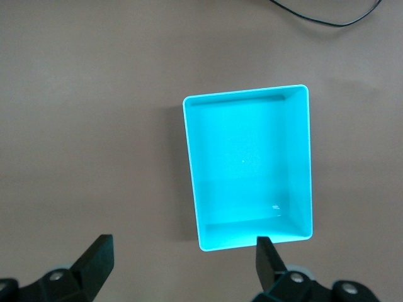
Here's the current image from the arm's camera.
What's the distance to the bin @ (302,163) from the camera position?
517 millimetres from the camera.

